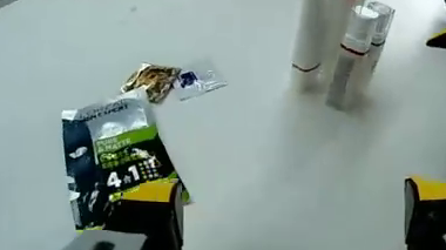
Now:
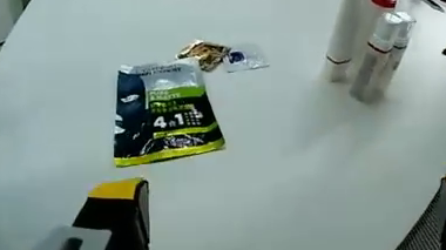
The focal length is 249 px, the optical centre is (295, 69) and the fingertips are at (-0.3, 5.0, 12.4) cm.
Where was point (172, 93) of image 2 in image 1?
[122, 139]
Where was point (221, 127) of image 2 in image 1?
[181, 177]
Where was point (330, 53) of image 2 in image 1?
[296, 60]
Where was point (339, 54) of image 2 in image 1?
[307, 60]
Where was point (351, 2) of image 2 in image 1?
out of view
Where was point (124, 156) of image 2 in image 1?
[87, 226]
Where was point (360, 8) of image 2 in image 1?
[327, 3]
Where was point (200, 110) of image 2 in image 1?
[155, 157]
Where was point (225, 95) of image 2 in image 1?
[182, 130]
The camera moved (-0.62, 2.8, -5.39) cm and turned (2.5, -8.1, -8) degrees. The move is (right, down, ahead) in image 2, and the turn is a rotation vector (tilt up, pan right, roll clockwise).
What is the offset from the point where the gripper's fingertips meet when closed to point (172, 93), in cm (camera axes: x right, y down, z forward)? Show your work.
Same point in image 1: (122, 139)
Lens distortion: too large to triangulate
Depth by eye ≈ 27.3 cm
Right of the camera ≈ -14.8 cm
Down from the camera ≈ 2.8 cm
From the fingertips = (right, down, depth) − fingertips = (-14.8, 2.8, 27.3) − (-0.3, 5.0, 12.4) = (-14.5, -2.2, 14.9) cm
Between the fingers? no
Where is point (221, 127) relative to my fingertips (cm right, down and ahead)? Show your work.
Same point in image 1: (181, 177)
Lens distortion: too large to triangulate
Depth by eye ≈ 25.5 cm
Right of the camera ≈ -8.0 cm
Down from the camera ≈ 6.2 cm
From the fingertips = (right, down, depth) − fingertips = (-8.0, 6.2, 25.5) − (-0.3, 5.0, 12.4) = (-7.7, 1.2, 13.1) cm
Between the fingers? no
